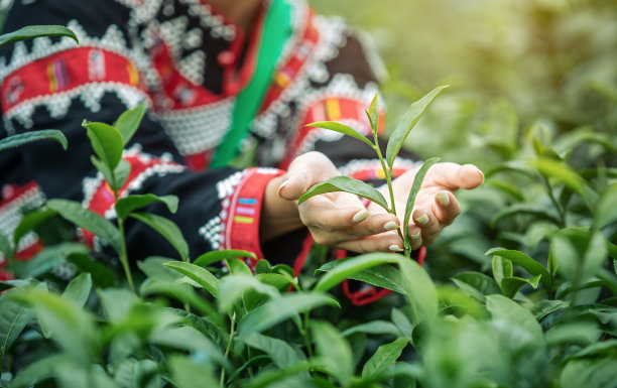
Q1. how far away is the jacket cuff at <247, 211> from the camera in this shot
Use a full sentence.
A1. In this image, the depth of the jacket cuff at <247, 211> is roughly 35.0 in.

